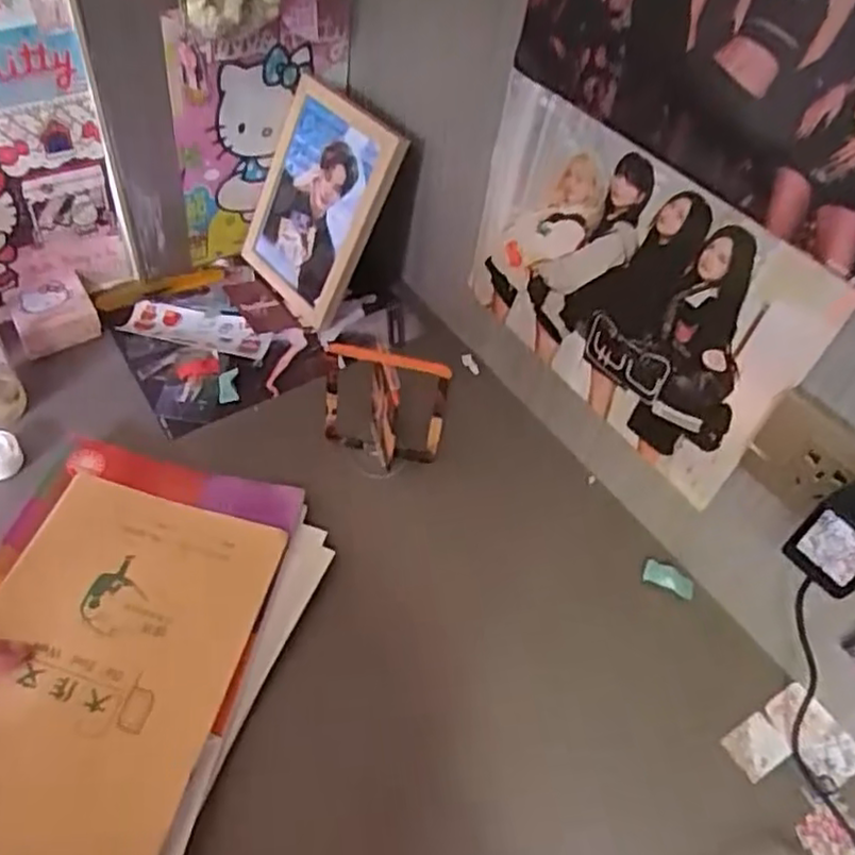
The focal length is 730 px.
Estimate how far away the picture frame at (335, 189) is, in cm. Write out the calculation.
Edges: (359, 104), (277, 294)
Physical size ≈ 19.8 cm
Size in pixels = sqrt((359 - 277)^2 + (294 - 104)^2) = 207 px
Distance = focal length * physical size / size in pixels = 730 * 19.8 / 207 = 69.8 cm
